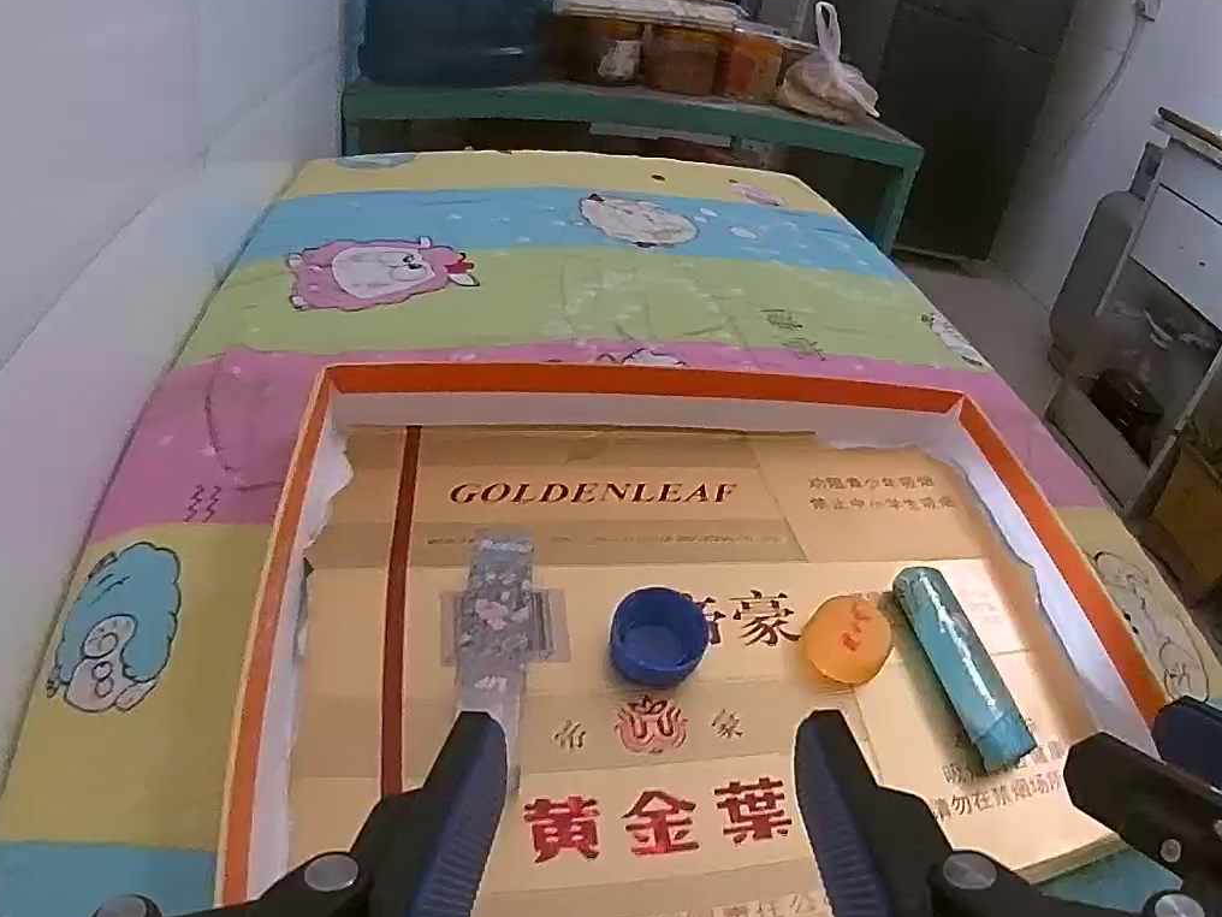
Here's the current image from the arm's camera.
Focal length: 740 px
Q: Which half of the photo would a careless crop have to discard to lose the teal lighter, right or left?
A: right
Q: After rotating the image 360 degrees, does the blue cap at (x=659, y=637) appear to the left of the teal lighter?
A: yes
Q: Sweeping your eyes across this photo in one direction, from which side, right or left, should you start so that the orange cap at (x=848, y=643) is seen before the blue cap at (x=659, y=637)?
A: right
